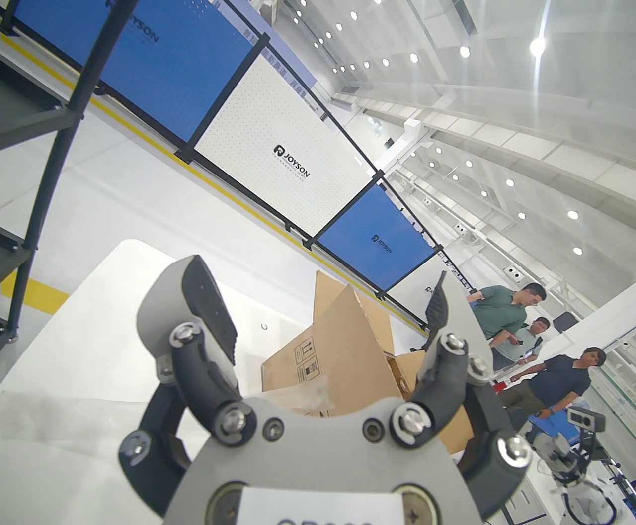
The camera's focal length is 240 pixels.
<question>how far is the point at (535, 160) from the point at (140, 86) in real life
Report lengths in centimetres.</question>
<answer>roughly 605.9 cm</answer>
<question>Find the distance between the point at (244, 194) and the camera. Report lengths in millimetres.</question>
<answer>Roughly 2294 mm from the viewpoint.</answer>
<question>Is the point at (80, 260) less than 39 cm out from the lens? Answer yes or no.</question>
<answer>no</answer>
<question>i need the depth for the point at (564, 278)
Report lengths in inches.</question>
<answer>Maybe 203.3 in.</answer>
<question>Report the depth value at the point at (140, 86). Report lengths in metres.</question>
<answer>Looks like 1.649 m.</answer>
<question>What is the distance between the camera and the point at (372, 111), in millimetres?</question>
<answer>It's roughly 6044 mm from the lens.</answer>
